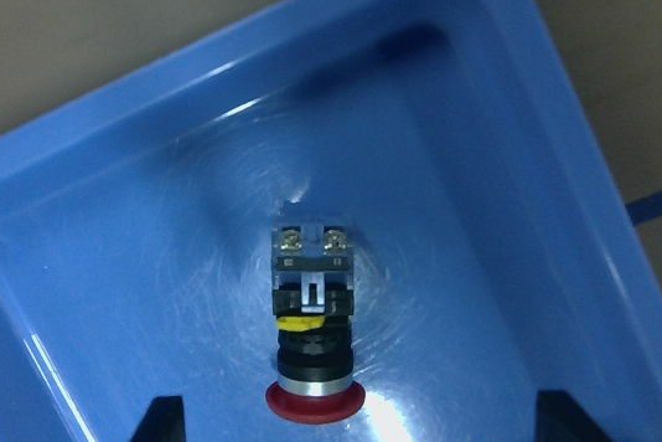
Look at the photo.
### Looking at the gripper, is the red cap off to its left or its right? Return JSON.
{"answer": "left"}

### What is the distance between the camera and the red cap in inches? Return JSON.
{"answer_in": 8.3}

